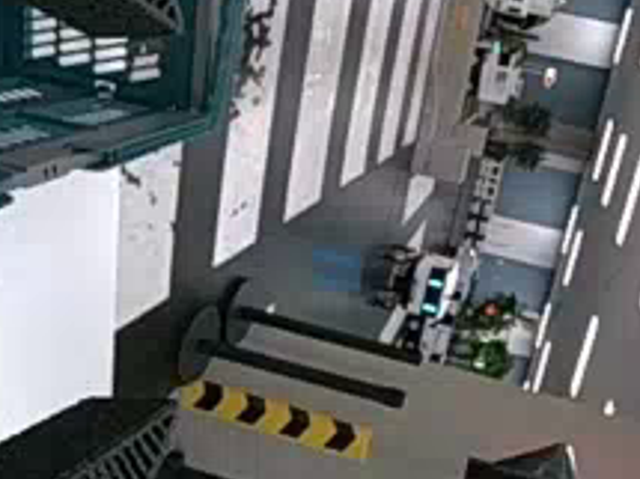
distance between the surface at x=165, y=87 and the crate at x=147, y=135 = 0.07 m.
viewer distance to the crate at x=147, y=135 = 0.40 m.
the surface at x=180, y=352 distance to camera = 2.63 m.
the surface at x=165, y=87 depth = 0.45 m.
viewer distance to the surface at x=391, y=447 = 2.55 m.
distance from camera to the surface at x=117, y=322 = 2.18 m.
